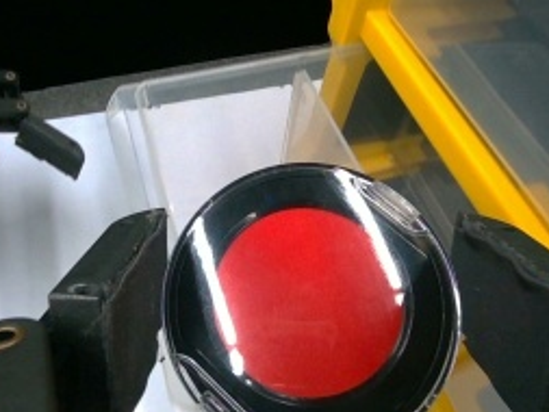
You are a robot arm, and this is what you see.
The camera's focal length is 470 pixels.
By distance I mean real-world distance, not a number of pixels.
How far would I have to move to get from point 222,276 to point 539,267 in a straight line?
5 cm
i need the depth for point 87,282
7 cm
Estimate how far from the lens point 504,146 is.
15 cm
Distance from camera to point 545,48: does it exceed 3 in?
Yes
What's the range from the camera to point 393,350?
8 cm
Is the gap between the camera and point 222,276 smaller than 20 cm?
Yes
